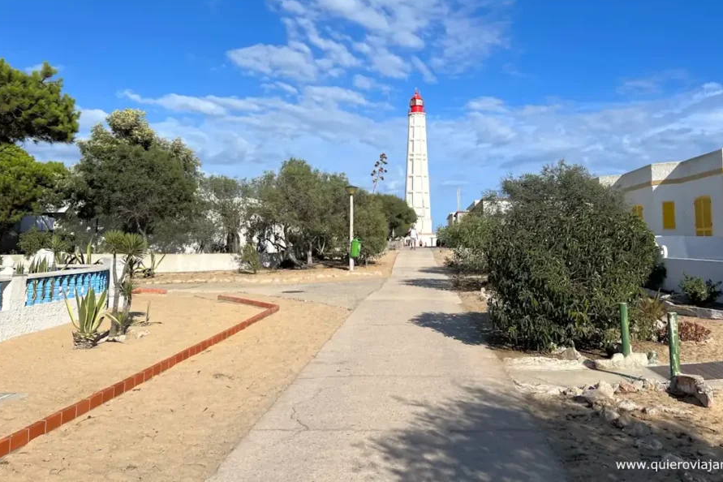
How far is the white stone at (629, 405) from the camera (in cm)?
613.7
